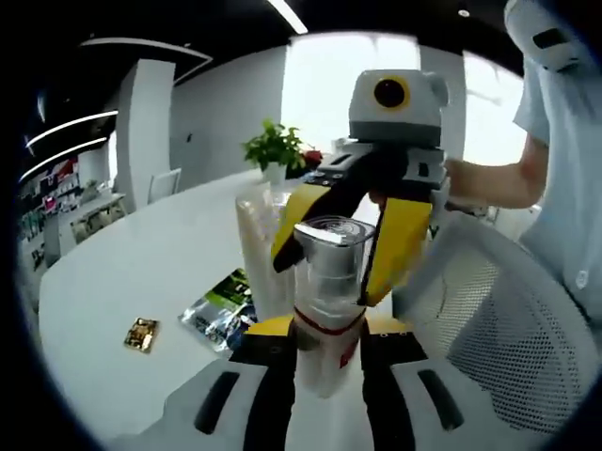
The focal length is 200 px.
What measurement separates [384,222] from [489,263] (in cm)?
19.7

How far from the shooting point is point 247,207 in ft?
0.46

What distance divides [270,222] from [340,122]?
2.30 metres

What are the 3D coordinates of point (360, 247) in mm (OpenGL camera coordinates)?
(15, -6, -73)

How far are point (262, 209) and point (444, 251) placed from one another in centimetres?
24.0

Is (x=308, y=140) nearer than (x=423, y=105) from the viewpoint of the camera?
No

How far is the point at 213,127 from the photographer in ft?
7.42

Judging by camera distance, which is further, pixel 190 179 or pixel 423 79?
pixel 190 179

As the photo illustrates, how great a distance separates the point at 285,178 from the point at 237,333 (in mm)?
1077

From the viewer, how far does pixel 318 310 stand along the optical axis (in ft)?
0.28

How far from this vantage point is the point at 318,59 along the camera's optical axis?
1.76 meters

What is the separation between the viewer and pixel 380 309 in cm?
27.3

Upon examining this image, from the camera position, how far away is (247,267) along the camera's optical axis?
0.16 meters

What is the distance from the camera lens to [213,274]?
333mm

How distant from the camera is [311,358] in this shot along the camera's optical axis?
0.10 meters

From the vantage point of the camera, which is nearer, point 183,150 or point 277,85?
point 277,85

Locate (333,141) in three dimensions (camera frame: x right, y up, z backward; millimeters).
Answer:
(65, 467, -963)
